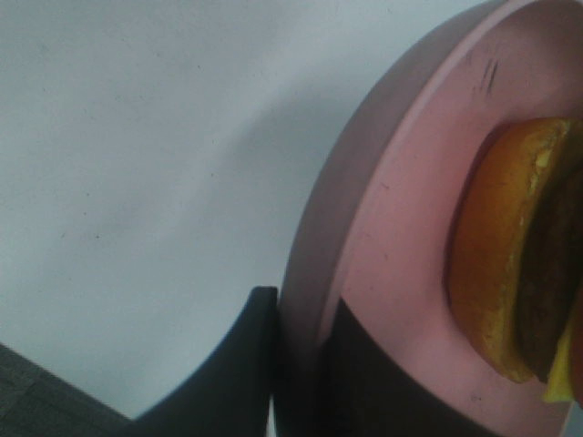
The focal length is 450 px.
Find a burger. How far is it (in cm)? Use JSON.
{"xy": [506, 264], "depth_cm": 14.4}
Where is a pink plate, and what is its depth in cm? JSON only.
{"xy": [401, 209], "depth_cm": 13.7}
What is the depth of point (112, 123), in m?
0.244
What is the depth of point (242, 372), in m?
0.077
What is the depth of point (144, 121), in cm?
25.4
